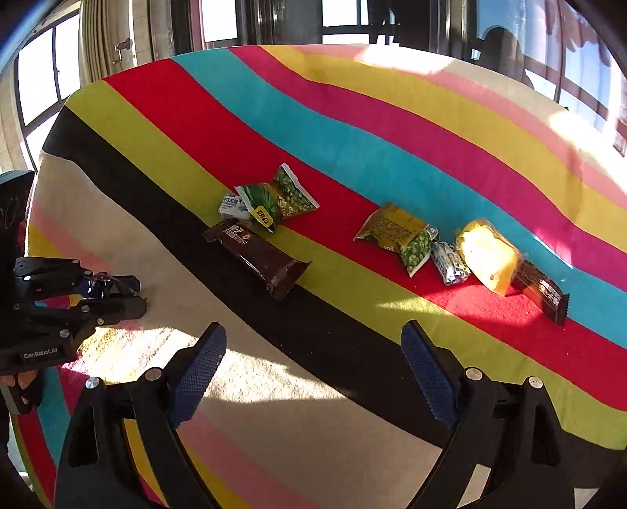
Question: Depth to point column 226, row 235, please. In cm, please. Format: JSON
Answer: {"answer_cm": 18.3}

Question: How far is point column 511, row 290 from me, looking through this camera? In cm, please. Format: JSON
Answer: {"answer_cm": 15.5}

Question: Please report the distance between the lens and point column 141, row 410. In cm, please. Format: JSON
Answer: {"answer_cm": 4.7}

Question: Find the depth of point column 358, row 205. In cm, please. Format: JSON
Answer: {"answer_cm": 21.6}

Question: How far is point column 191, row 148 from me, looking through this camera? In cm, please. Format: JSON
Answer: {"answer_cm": 18.8}

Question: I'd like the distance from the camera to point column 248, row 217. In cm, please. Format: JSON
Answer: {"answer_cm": 20.2}

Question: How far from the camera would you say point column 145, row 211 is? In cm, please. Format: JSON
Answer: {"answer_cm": 18.4}

